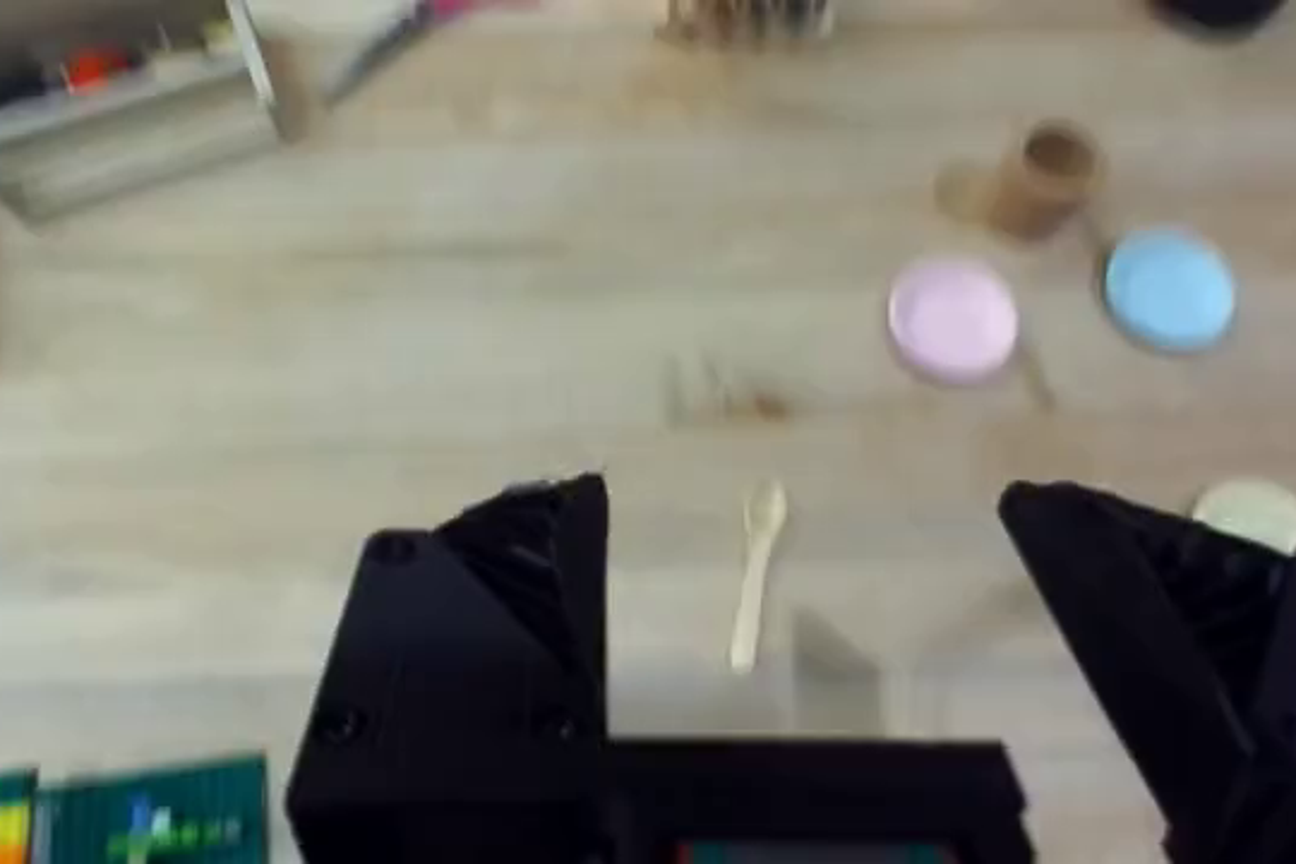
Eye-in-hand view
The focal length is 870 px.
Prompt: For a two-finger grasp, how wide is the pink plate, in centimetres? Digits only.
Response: 8.2

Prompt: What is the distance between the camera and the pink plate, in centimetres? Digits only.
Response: 54.6

